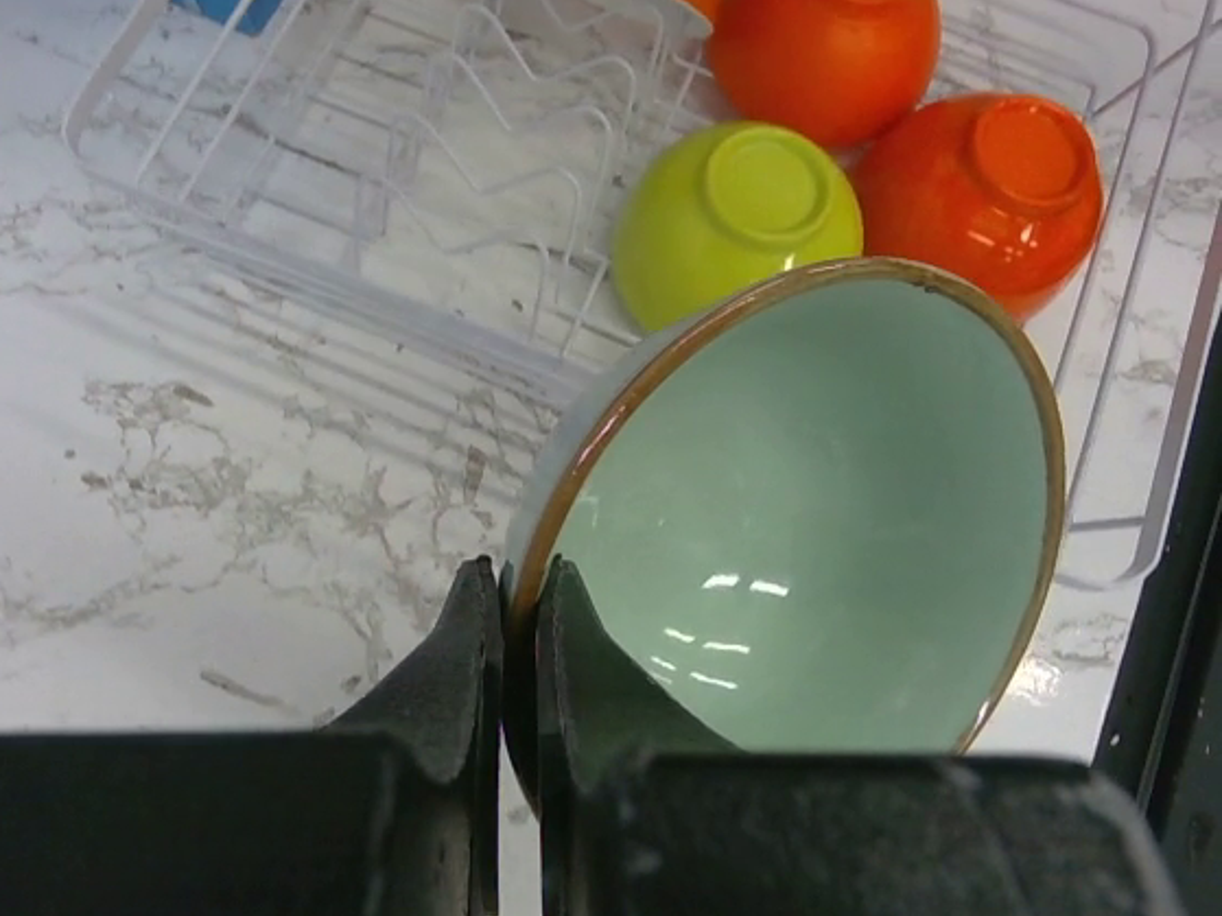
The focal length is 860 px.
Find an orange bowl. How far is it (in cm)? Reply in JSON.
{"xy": [825, 38], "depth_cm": 37.5}
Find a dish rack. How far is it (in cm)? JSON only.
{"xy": [414, 158], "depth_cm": 43.2}
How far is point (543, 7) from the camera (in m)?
0.454
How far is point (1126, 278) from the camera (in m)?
0.425
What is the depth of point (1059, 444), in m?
0.159
